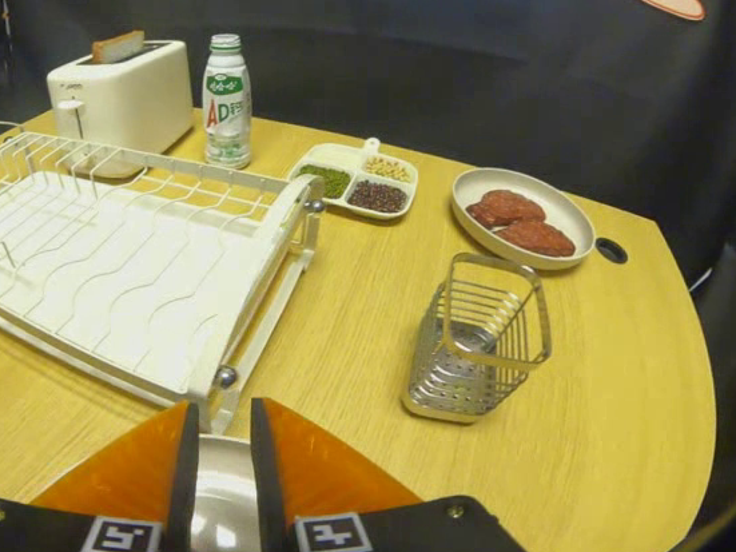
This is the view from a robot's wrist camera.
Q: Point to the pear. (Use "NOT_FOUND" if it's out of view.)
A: NOT_FOUND
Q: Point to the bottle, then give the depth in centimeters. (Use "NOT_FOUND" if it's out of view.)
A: x=227, y=99, 45.9 cm
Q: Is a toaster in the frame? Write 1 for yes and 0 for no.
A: 1
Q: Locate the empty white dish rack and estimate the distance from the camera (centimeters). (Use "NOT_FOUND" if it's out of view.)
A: x=98, y=257, 35.1 cm
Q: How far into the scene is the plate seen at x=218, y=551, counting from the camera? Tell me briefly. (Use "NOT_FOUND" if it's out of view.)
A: Looks like 19.3 cm.
